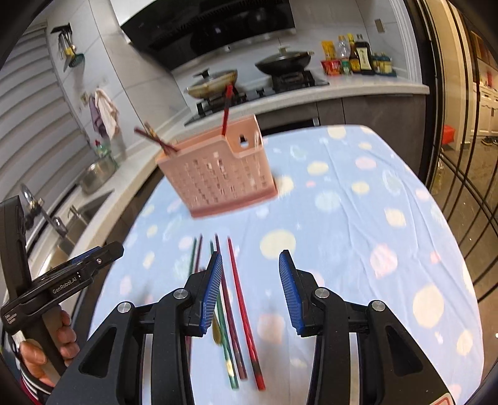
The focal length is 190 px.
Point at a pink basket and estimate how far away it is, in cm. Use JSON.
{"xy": [218, 174], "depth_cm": 31.9}
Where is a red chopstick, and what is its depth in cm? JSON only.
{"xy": [251, 346], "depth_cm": 18.5}
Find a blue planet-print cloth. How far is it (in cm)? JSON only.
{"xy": [357, 221], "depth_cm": 26.0}
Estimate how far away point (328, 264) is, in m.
0.230
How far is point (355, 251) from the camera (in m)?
0.227
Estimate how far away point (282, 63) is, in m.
0.741
